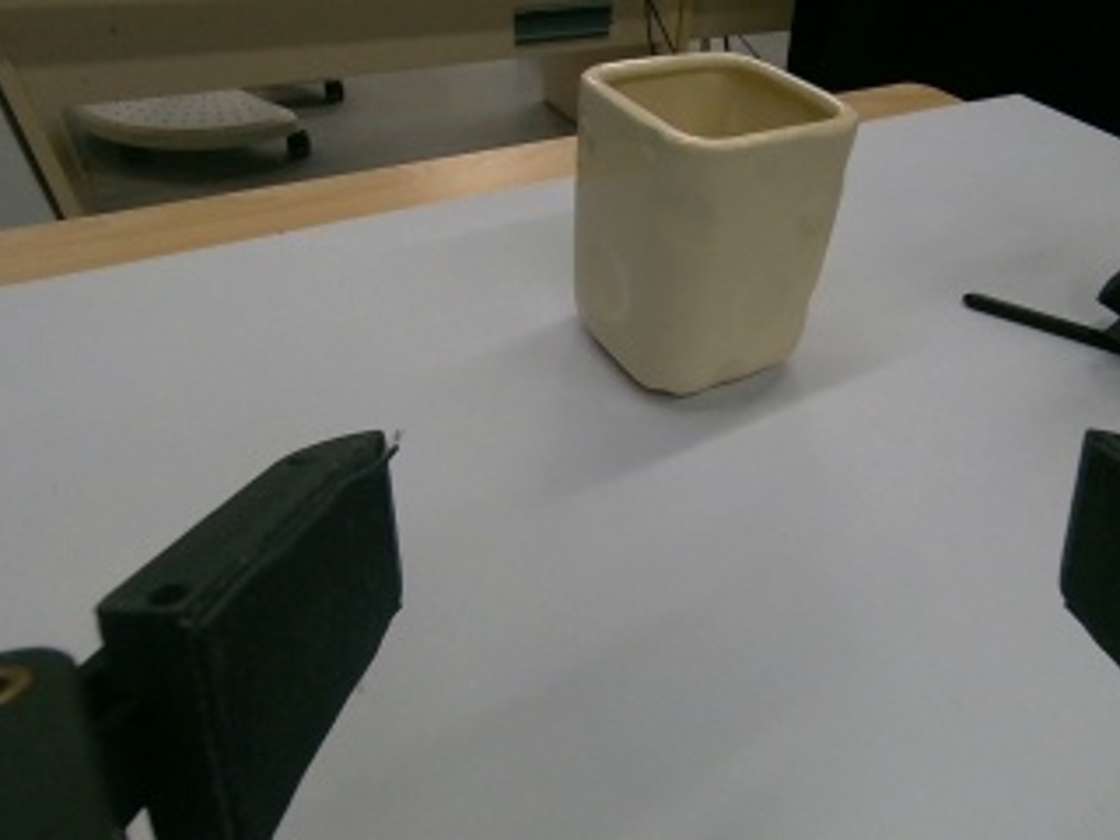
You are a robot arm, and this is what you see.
Q1. check: width of the cup located at (659, 278) < 60 mm?
A1. No.

